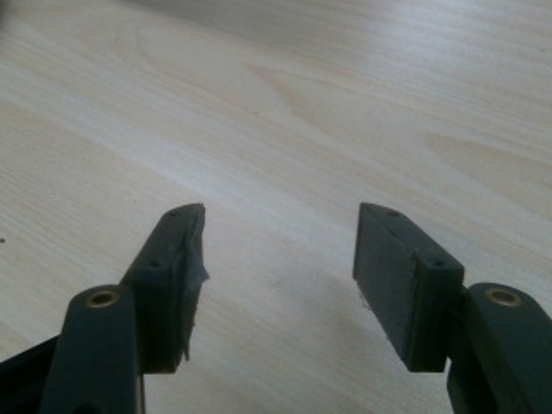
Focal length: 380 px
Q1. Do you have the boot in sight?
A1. No.

